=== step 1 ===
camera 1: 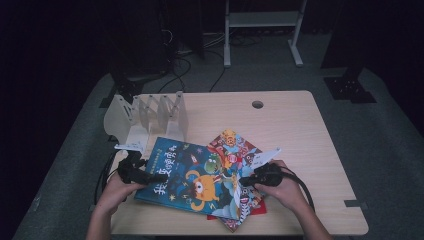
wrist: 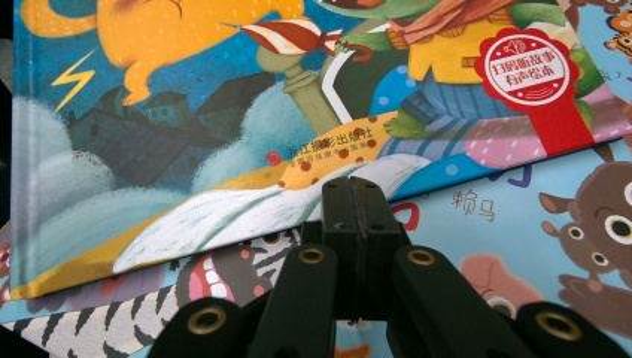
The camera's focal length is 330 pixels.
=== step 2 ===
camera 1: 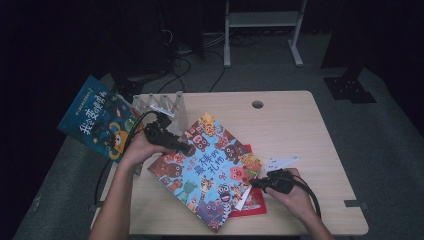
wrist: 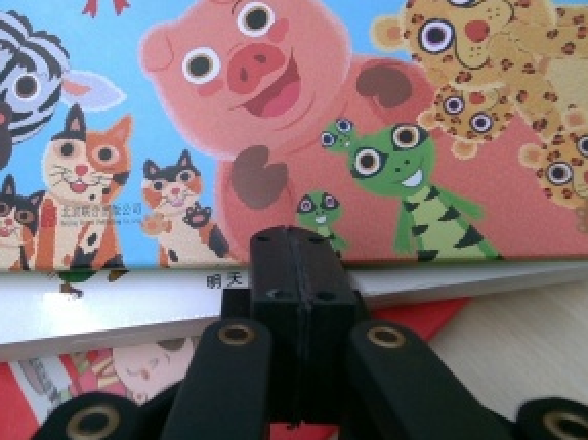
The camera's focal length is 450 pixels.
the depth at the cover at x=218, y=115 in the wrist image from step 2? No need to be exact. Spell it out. Eleven centimetres
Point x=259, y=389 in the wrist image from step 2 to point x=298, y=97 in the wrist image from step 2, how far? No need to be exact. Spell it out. Seven centimetres
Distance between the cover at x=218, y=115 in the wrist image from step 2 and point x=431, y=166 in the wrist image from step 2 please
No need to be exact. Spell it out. Five centimetres
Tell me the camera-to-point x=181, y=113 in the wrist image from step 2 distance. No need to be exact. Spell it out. Eleven centimetres
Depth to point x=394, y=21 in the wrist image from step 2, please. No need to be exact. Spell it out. Twelve centimetres
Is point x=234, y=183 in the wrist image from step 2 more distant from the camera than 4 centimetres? Yes
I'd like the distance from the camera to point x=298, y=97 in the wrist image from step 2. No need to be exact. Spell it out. Eleven centimetres
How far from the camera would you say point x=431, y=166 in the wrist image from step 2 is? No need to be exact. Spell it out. Eleven centimetres
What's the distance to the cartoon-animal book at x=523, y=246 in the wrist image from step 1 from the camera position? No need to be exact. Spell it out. Ten centimetres
